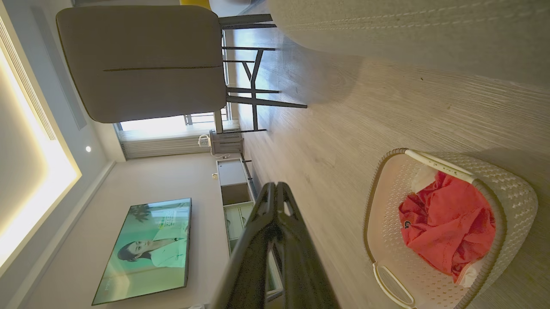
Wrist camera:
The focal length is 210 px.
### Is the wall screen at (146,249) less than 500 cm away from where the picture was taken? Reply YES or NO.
YES

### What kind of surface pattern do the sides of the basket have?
Small holes, like a woven mesh

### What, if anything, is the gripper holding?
The gripper isn't holding anything.

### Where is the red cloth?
In the basket

